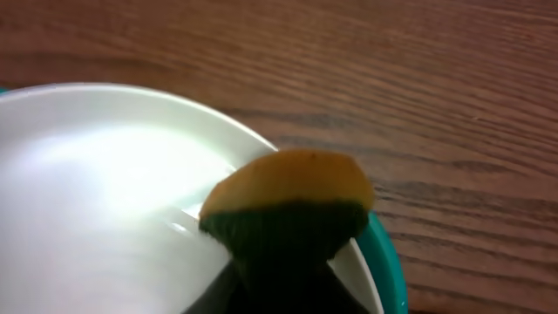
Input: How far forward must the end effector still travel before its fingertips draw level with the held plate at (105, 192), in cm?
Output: 1.7
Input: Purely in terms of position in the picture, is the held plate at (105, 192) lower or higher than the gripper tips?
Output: higher
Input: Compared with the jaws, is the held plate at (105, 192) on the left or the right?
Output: left
